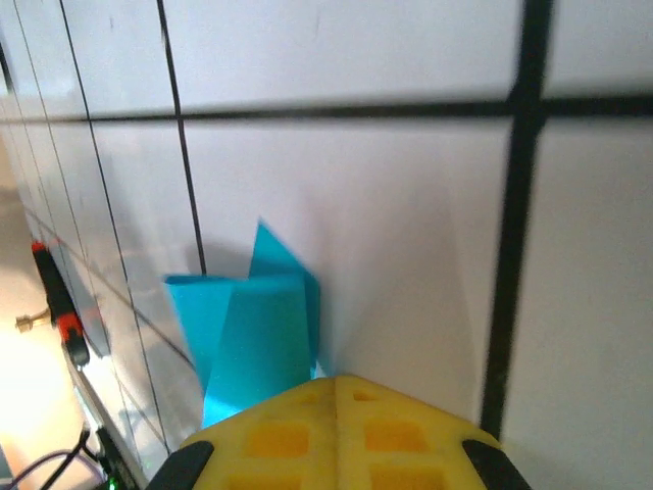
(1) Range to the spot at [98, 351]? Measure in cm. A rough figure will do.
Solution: approximately 36 centimeters
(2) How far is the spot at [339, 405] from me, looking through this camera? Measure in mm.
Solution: approximately 74 millimeters
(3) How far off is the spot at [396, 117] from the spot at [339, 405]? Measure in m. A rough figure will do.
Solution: approximately 0.05 meters
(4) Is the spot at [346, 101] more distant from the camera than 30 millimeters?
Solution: yes
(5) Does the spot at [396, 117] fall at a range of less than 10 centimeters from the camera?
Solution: yes
